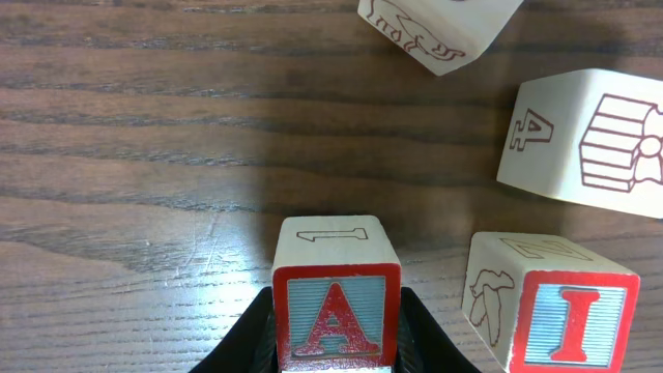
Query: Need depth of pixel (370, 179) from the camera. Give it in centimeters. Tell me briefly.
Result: 10.6 cm, roughly.
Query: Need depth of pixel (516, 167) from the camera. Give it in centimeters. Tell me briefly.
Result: 9.5 cm, roughly.
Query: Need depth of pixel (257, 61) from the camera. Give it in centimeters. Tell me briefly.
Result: 9.9 cm, roughly.
